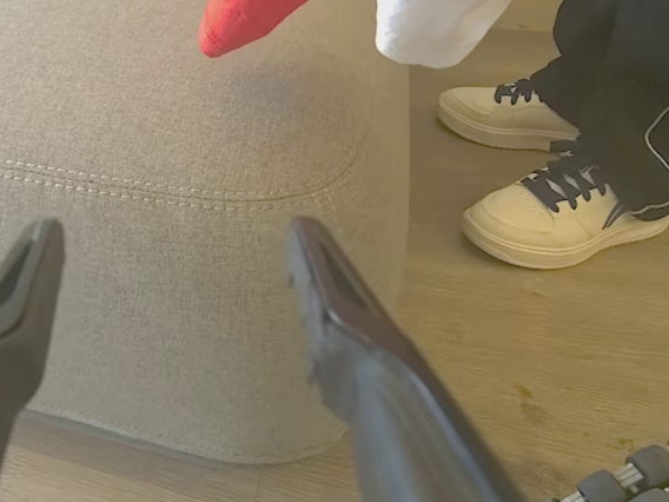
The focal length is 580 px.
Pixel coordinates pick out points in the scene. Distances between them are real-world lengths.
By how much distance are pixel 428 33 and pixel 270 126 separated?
0.373 ft

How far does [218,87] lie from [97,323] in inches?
6.55

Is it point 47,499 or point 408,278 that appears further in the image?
point 408,278

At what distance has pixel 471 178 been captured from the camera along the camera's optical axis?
37.04 inches

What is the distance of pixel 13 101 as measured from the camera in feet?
1.05

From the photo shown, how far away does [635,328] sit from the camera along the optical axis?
76.4 cm

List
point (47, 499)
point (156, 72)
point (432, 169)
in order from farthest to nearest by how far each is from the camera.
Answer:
1. point (432, 169)
2. point (47, 499)
3. point (156, 72)

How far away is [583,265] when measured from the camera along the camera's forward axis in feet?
2.72

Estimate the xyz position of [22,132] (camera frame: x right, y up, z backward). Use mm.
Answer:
(-184, 68, -312)

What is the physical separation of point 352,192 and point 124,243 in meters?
0.14

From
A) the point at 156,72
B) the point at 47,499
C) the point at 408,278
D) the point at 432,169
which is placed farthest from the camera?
the point at 432,169

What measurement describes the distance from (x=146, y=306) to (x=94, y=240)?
5.0 centimetres

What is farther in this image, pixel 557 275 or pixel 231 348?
pixel 557 275

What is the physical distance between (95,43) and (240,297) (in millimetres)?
199

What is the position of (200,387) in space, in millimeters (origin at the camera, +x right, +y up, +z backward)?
(-86, -88, -381)

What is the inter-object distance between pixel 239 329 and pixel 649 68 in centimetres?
58.0

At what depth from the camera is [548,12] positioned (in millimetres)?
1392

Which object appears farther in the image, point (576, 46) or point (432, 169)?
point (432, 169)

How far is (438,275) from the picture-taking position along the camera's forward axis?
78.7cm

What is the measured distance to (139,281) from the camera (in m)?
0.33

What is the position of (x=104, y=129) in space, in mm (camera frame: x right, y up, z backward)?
(-133, 70, -318)

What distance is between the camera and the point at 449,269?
796 millimetres

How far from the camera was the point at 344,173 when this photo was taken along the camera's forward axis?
350 millimetres
